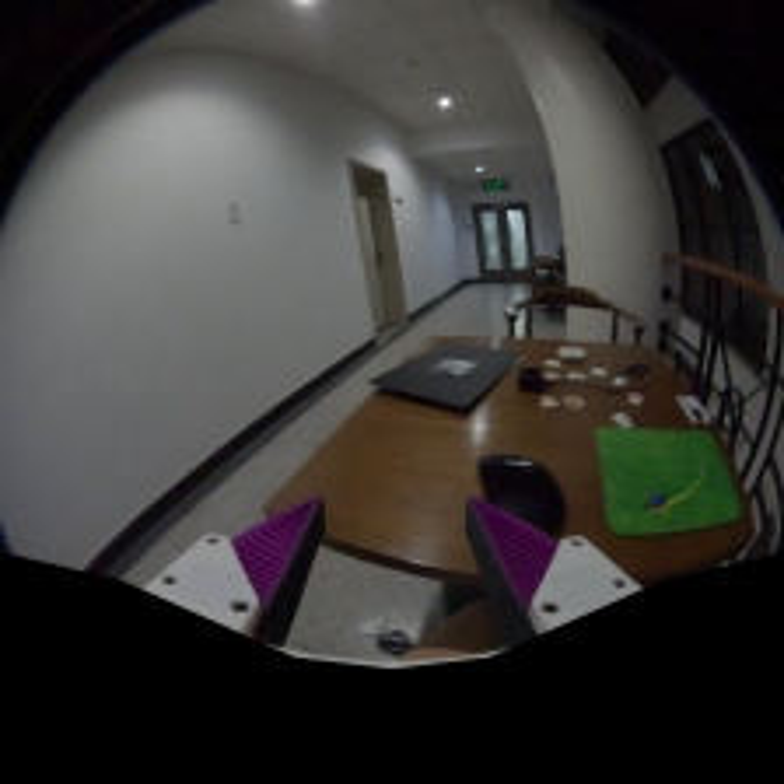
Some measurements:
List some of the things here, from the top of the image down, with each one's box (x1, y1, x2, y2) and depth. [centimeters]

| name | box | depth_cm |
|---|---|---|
| wooden chair | [528, 256, 567, 294] | 391.0 |
| wooden chair | [504, 287, 648, 346] | 124.6 |
| black laptop | [371, 343, 518, 413] | 61.0 |
| small black box | [518, 368, 546, 392] | 52.4 |
| black computer mouse | [480, 455, 567, 536] | 27.5 |
| small white piece | [528, 536, 640, 634] | 6.8 |

